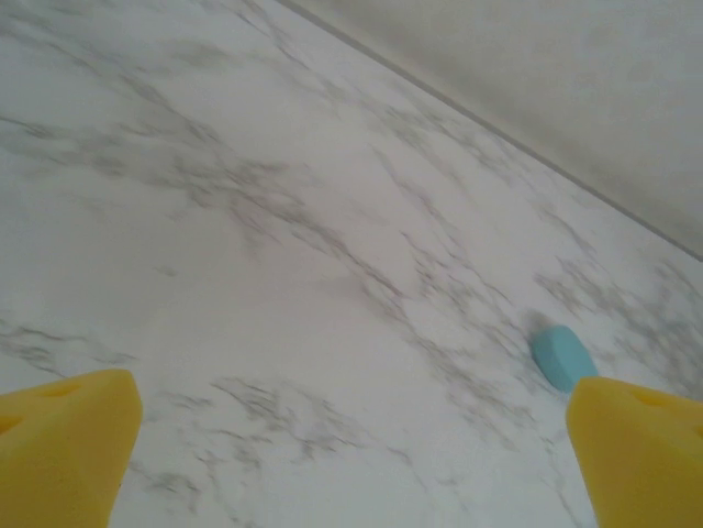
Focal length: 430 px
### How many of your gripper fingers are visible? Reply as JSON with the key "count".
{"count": 2}

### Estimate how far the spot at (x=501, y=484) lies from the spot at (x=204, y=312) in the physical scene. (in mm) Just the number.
234

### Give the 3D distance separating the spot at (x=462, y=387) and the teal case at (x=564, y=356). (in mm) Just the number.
98

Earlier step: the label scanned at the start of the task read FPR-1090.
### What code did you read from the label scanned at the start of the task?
FPR-1090

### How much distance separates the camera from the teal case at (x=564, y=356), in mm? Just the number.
347

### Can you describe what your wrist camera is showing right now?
I see a white marble-patterned surface with grey veins, and a pale wall or panel along the upper right. A small rounded object rests on the surface toward the right. My two gripper fingers show at the lower left and lower right edges.

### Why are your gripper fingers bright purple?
They're not purple; they're yellow.

